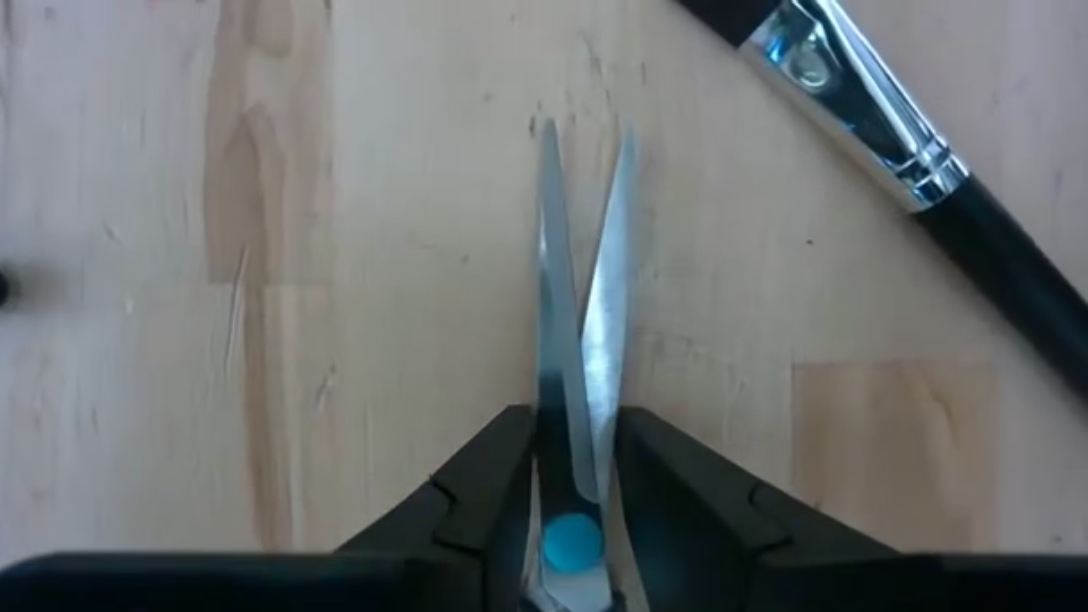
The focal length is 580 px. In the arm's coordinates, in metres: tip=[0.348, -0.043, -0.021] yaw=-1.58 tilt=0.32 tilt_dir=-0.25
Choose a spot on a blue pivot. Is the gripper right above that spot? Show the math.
Blue pivot: pixel (573, 543)
Spot straight below the gripper: (577, 429)
Offset right in the picture ≈ -0.002 m
Offset up in the picture ≈ -0.017 m
Picture right, in the arm's axes = (cos(yaw), sin(yaw)) = (cos(-1.58), sin(-1.58)) = (-0.009, -1.000)
Picture up, in the arm's axes = (-sin(yaw), cos(yaw)) = (1.000, -0.009)
Move = offset right × picture right + offset up × picture up = -0.002 × (-0.009, -1.000) + (-0.017) × (1.000, -0.009) = (-0.017, 0.002) m
New position = tip + move = (0.348, -0.043) + (-0.017, 0.002) = (0.331, -0.041) m
Length of the move = √((-0.017)² + 0.002²) = 0.017 m
Lined up (within 0.02 m)? 0.017 < 0.02, so yes
